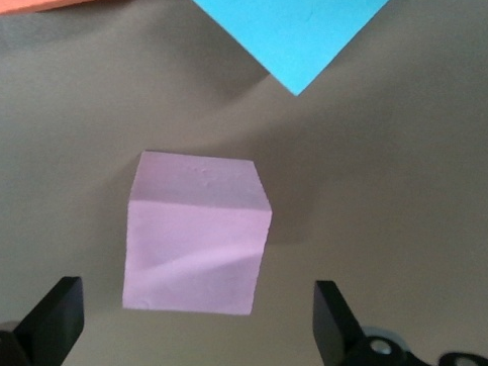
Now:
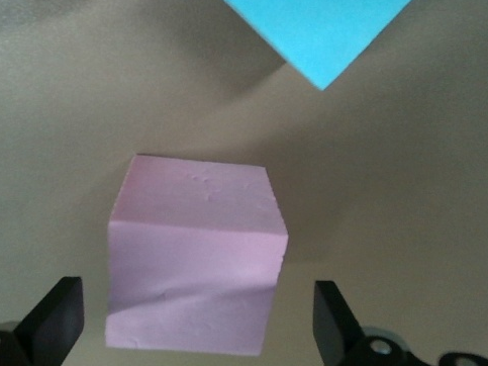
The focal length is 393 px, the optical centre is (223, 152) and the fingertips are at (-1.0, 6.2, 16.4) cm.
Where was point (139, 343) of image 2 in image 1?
[151, 304]
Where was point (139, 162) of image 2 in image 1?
[148, 156]
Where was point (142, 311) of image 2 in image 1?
[154, 277]
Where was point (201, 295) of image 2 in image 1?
[202, 263]
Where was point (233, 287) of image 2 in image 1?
[228, 255]
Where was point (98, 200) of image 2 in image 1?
[111, 191]
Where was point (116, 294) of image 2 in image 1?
[132, 263]
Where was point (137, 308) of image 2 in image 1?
[149, 275]
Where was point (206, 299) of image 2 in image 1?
[205, 266]
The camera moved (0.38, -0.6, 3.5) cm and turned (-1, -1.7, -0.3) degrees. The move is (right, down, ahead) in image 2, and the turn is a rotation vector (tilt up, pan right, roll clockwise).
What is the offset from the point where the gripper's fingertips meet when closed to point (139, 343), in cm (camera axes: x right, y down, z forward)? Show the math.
Match in image 1: (151, 304)
Lens distortion: small
With the camera's turn undone = (151, 304) rotated by (1, 1.7, 0.3) degrees = (163, 295)
Disparity in y = 295 - 343 = -48 px
Pixels from centre = 295 - 152 = 143 px
Depth = (focal length * move down - pixels from centre * move ahead) / disparity = (393 * (-0.6) - 143 * 3.5) / (-48) = (-235.8 - 500.5) / (-48) = -736.3 / (-48) = 15.3 cm
Right of the camera = (x - centre x) * depth / focal length = (139 - 223) * 15.3 / 393 = -3.3 cm
Down from the camera = (y - centre y) * depth / focal length = (343 - 152) * 15.3 / 393 = 7.4 cm
Offset = (right, down, depth) - fingertips = (-3.3, 7.4, 15.3) - (-1.0, 6.2, 16.4) = (-2.3, 1.2, -1.1) cm
If I closed now, would that point be between the fingertips? maybe
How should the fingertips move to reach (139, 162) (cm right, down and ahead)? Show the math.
Match in image 1: (148, 156)
Lens distortion: small
With the camera's turn undone = (148, 156) rotated by (1, 1.7, 0.3) degrees = (160, 149)
Disparity in x = 160 - 139 = 21 px
Pixels from centre = 160 - 223 = -63 px
Depth = (focal length * move right - pixels from centre * move ahead) / disparity = (393 * 0.38 - (-63) * 3.5) / 21 = (149.34 - (-220.5)) / 21 = 369.84 / 21 = 17.6 cm
Right of the camera = (x - centre x) * depth / focal length = (139 - 223) * 17.6 / 393 = -3.8 cm
Down from the camera = (y - centre y) * depth / focal length = (162 - 152) * 17.6 / 393 = 0.4 cm
Offset = (right, down, depth) - fingertips = (-3.8, 0.4, 17.6) - (-1.0, 6.2, 16.4) = (-2.8, -5.8, 1.2) cm
If I closed now, would that point be between the fingertips? no
